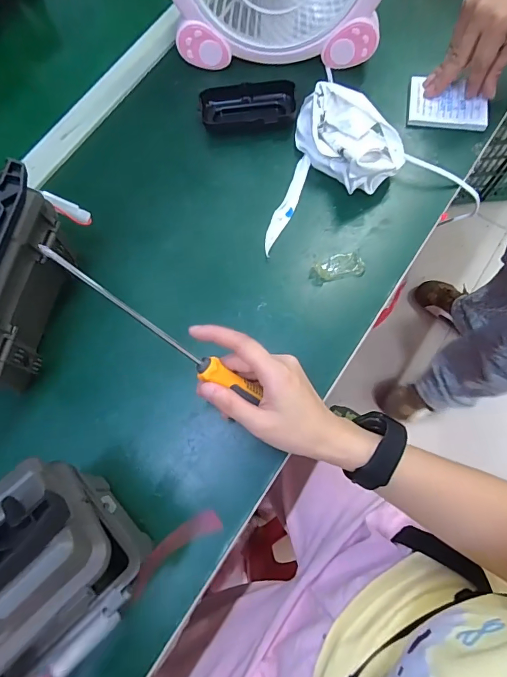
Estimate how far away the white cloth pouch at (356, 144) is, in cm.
43.7
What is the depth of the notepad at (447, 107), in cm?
47.4
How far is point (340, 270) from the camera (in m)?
0.420
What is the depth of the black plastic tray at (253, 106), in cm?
47.6
